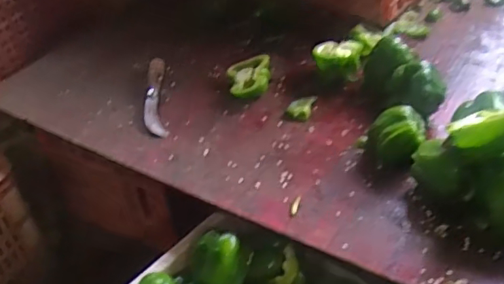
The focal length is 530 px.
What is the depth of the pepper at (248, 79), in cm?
86.2
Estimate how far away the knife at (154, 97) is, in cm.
86.9
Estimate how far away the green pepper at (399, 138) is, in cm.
70.4
